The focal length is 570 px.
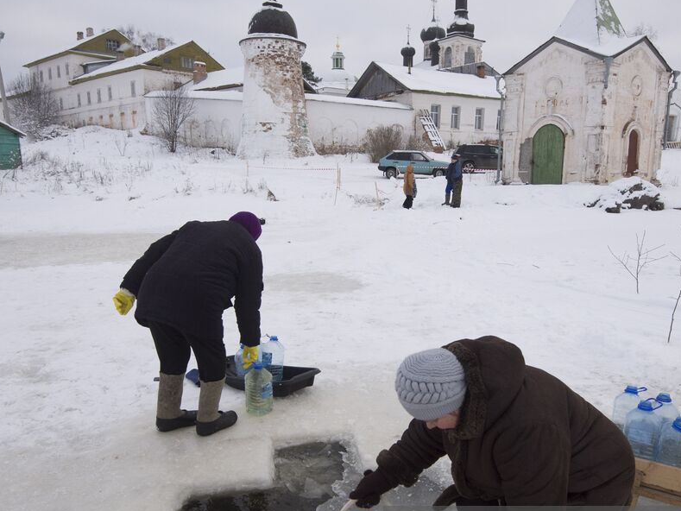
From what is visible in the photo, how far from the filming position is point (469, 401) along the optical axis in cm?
197

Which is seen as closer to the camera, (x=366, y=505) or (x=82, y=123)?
(x=366, y=505)

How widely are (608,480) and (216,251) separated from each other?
2588 mm

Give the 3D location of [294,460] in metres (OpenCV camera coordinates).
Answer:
(-0.30, 1.37, 3.73)

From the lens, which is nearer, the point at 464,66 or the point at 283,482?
the point at 283,482

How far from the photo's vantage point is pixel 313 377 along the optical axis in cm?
470

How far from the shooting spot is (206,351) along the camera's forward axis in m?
3.78

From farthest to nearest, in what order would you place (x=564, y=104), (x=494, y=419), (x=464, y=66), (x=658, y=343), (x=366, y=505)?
(x=464, y=66) → (x=564, y=104) → (x=658, y=343) → (x=366, y=505) → (x=494, y=419)

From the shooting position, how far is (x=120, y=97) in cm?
4237

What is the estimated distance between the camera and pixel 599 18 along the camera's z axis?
691 inches

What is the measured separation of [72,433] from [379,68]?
36.3m

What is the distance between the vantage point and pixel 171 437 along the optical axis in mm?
3987

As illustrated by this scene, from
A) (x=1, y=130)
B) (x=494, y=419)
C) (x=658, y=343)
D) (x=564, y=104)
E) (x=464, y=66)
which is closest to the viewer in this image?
(x=494, y=419)

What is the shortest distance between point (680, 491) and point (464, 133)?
36612mm

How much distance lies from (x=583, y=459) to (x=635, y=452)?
104 cm

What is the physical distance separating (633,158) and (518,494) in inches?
719

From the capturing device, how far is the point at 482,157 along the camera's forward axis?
2745 centimetres

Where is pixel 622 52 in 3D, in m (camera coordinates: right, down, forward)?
(8.28, -5.93, 16.43)

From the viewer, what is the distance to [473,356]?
6.56ft

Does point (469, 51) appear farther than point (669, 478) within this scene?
Yes

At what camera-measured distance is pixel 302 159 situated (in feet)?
94.1

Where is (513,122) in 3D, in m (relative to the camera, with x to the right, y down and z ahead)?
(5.71, -4.34, 18.50)

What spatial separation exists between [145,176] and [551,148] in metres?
14.3
